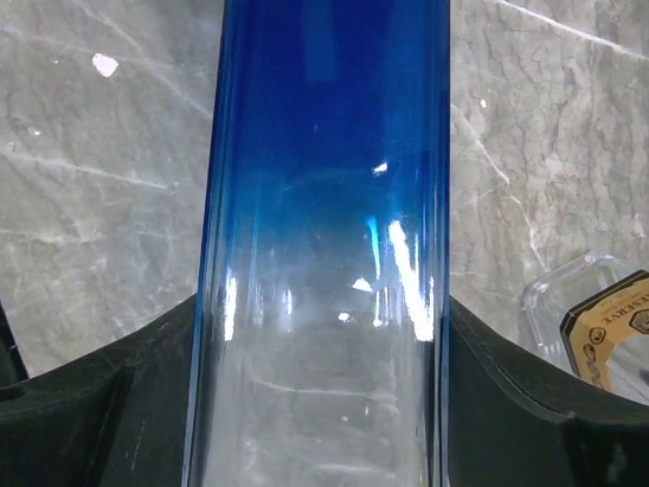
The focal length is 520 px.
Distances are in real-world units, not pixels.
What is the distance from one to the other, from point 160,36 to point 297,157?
0.461 ft

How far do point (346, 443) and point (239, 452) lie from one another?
0.94 inches

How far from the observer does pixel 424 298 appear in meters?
0.118

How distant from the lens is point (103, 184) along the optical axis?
24.0cm

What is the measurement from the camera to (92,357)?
0.318 ft

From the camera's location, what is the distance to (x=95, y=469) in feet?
0.253

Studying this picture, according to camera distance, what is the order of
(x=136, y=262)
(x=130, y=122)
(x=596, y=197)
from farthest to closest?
(x=596, y=197)
(x=136, y=262)
(x=130, y=122)

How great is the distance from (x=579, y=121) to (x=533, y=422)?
0.258 m

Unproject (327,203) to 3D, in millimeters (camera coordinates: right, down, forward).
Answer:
(1, -9, 121)

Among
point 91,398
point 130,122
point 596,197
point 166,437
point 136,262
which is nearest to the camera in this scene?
point 91,398

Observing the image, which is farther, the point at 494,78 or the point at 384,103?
the point at 494,78

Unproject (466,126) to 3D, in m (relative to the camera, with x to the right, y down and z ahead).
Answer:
(0.074, -0.061, 0.265)

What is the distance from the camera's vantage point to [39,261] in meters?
0.245

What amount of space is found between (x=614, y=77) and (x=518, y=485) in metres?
0.272

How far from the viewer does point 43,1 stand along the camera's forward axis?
21.3 cm

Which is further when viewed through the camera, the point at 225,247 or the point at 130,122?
the point at 130,122

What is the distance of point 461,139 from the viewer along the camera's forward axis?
26.8 centimetres

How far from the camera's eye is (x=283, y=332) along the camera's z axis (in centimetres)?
11.8

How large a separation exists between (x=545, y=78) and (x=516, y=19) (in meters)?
0.035

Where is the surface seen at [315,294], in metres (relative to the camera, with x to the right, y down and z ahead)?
(-0.002, 0.012, 0.118)

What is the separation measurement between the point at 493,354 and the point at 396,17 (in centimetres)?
8.5

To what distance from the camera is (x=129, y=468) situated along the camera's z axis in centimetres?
8.9

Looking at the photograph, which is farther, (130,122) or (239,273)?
(130,122)
